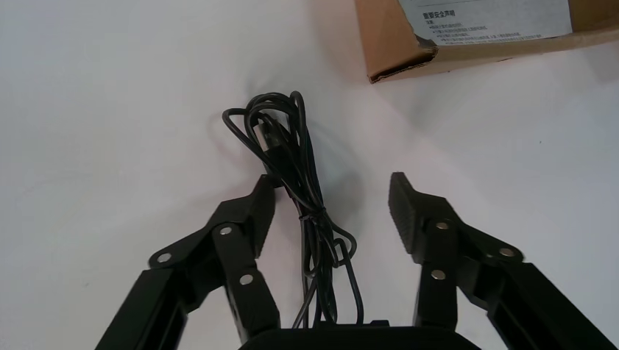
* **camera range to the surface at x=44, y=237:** 0.133 m
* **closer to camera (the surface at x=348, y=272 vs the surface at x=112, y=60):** the surface at x=112, y=60
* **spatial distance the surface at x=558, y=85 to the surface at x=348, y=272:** 0.216 m
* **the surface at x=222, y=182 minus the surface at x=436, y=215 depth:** 0.037 m
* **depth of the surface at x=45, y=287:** 0.133 m
